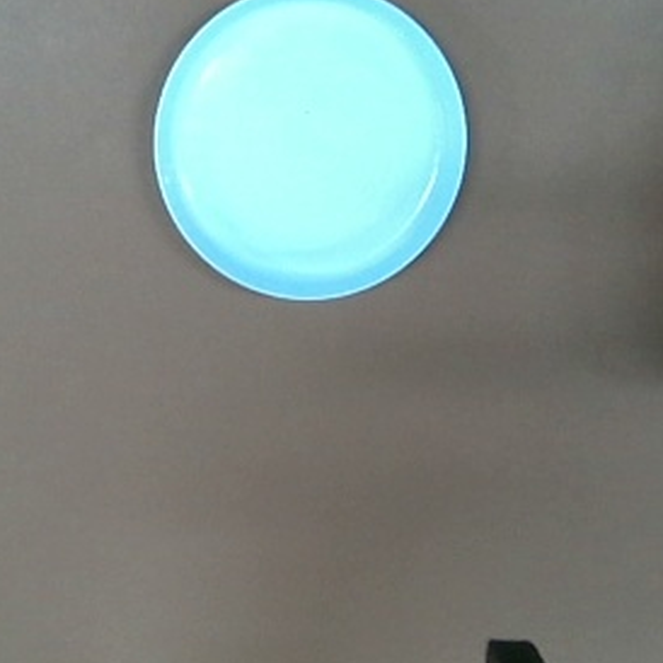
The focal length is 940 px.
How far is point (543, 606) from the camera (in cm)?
65.4
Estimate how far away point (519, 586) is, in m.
0.650
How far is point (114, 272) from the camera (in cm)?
59.1
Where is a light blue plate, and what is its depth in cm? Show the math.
Pixel: (310, 112)
Endpoints: (156, 141), (465, 141)
Apparent span = 465 - 156 = 309 px
Real span: about 18.3 cm
Depth = focal length * real span / apparent span = 940 * 18.3 / 309 = 55.7 cm
